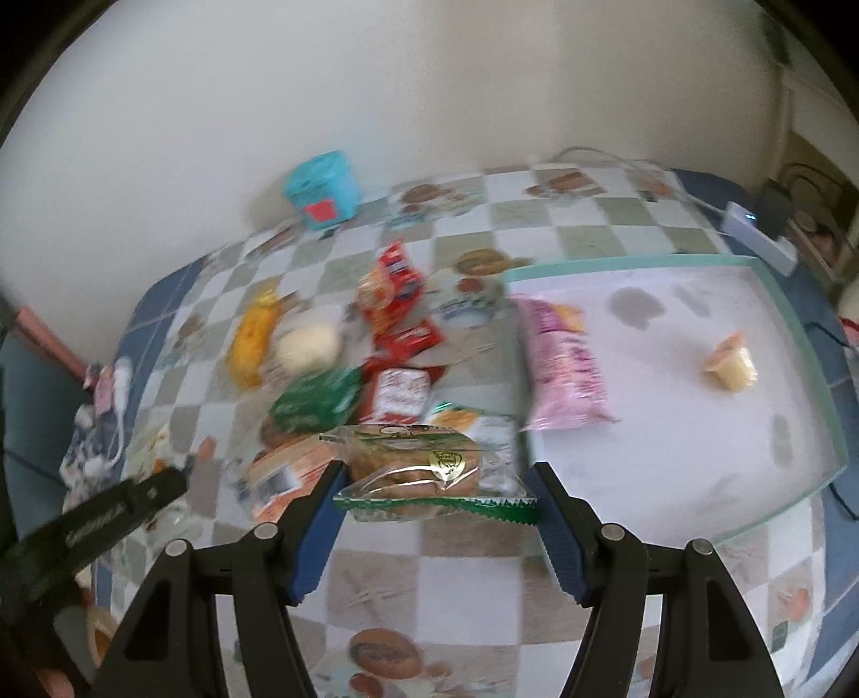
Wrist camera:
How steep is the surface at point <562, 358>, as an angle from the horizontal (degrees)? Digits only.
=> 11
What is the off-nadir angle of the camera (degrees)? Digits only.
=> 37
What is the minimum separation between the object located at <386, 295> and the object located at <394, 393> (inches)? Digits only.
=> 1.6
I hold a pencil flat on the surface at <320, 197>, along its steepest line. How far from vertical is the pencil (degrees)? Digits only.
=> 10
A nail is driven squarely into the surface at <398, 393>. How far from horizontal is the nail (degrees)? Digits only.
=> 72
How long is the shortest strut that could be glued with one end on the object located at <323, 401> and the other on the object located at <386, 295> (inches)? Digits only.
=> 2.0
